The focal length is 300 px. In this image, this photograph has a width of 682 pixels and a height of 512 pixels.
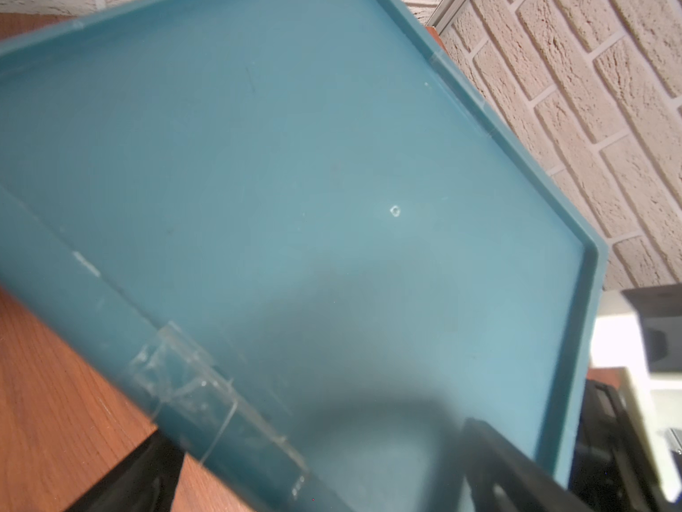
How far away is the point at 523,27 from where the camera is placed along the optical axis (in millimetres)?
523

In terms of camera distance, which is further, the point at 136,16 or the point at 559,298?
the point at 559,298

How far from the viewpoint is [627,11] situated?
1.415 ft

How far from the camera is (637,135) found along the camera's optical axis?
463 mm

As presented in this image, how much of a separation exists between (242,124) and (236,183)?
2.3 cm

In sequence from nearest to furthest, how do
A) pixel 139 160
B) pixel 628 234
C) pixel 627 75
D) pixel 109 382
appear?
1. pixel 109 382
2. pixel 139 160
3. pixel 627 75
4. pixel 628 234

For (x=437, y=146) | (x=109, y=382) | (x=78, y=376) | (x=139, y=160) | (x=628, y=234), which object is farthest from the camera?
(x=628, y=234)

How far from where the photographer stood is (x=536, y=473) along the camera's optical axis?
7.5 centimetres

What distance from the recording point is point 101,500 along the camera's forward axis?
0.195 feet

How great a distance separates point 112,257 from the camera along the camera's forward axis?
0.235 ft

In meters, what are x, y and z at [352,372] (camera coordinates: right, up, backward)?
(0.003, -0.033, -0.092)

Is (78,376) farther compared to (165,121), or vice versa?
(78,376)

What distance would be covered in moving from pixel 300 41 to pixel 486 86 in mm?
595

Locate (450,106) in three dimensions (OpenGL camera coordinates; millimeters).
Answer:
(58, 75, -165)

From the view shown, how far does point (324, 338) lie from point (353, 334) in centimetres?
1.0

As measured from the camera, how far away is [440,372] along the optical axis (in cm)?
10.7

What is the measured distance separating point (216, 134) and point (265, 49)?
0.047m

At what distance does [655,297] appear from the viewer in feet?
0.541

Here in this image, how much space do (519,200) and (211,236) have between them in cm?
15.6

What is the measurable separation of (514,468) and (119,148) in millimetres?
133

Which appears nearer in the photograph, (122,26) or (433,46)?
(122,26)

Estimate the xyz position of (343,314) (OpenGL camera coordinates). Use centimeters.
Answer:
(0.0, -1.8, -9.7)

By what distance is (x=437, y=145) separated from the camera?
0.149 meters
